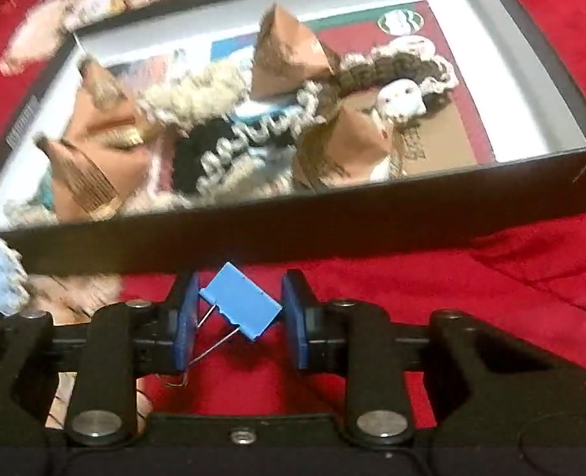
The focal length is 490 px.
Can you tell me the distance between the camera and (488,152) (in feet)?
0.701

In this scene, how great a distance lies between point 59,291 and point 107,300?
0.094ft

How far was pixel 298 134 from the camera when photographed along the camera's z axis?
0.685 feet

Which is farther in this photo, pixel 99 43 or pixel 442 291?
pixel 99 43

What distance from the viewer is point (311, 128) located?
0.199m

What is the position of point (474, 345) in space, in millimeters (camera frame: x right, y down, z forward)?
(34, 21, 86)

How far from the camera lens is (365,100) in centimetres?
25.6

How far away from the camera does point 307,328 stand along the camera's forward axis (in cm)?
10.2

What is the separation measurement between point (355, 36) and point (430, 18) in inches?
2.10

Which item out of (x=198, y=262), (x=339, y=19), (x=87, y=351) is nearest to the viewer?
(x=87, y=351)

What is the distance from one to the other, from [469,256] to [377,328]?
0.120m

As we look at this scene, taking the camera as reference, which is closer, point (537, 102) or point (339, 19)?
point (537, 102)

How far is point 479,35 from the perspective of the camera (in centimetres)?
27.1

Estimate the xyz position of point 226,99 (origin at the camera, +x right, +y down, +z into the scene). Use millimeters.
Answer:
(-37, -77, 261)

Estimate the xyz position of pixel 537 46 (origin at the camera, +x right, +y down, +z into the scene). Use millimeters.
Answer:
(128, -91, 212)

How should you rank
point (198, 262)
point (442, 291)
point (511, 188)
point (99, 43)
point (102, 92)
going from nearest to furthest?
point (511, 188)
point (442, 291)
point (198, 262)
point (102, 92)
point (99, 43)

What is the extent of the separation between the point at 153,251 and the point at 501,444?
0.180 metres

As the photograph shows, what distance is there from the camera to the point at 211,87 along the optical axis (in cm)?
26.0

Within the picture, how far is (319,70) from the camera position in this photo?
248 millimetres

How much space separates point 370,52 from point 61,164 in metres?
0.190

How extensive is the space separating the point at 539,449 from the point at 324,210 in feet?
0.457

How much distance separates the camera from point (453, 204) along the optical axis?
179 mm

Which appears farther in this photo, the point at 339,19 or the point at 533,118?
the point at 339,19
